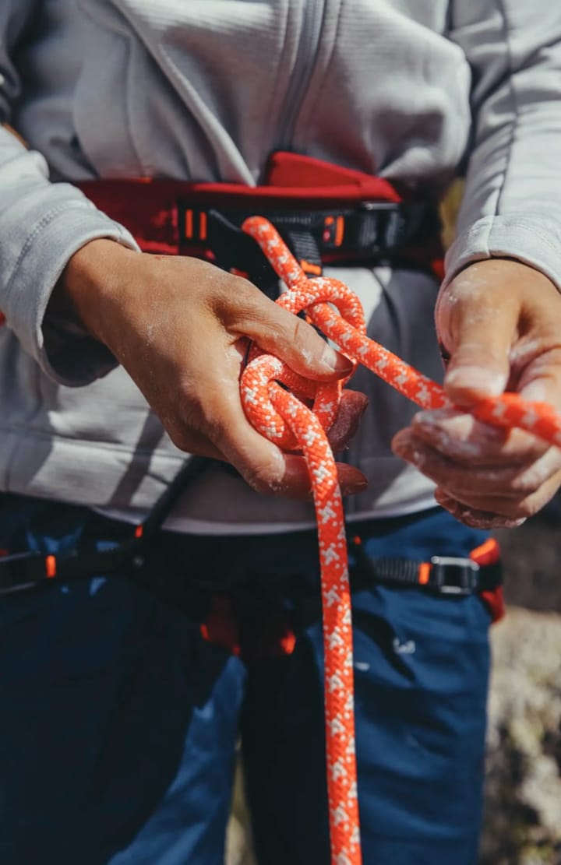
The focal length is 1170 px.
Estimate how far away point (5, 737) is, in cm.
68.0
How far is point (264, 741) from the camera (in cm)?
76.6
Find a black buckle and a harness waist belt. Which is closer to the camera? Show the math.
Black buckle: pixel (453, 575), depth ≈ 74.2 cm
Harness waist belt: pixel (294, 212), depth ≈ 67.4 cm
Comparison: 67.4 < 74.2
Closer to the camera: harness waist belt
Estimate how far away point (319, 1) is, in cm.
64.1
